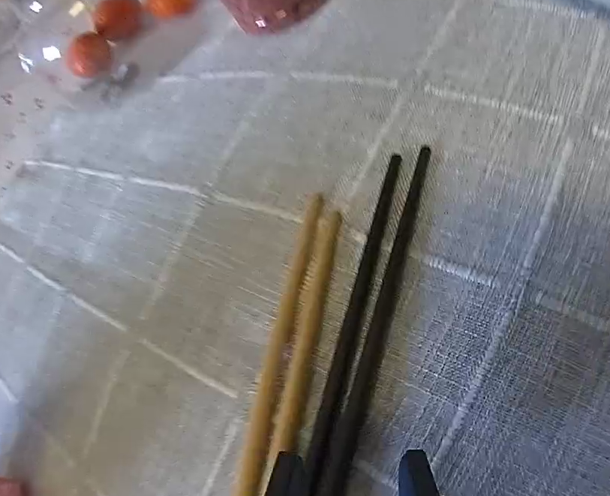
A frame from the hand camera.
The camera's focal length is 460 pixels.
point (180, 116) camera depth	25.1cm.
greater camera distance (point (512, 202), point (557, 395))	Point (512, 202).
true distance point (557, 395) to point (180, 116)	23.0cm.
point (458, 364) z distance from camera	13.5cm.
point (378, 190) range from camera	17.3cm.
